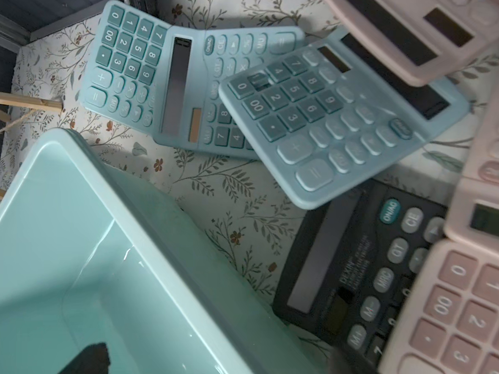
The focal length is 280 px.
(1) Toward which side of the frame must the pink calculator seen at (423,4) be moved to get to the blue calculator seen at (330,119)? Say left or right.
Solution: left
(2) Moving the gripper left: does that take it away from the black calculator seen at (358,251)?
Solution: Yes
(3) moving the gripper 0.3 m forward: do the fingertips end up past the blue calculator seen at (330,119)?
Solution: Yes
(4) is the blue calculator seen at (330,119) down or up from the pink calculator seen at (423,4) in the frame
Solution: down
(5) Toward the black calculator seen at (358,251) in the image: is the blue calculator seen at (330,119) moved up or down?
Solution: down
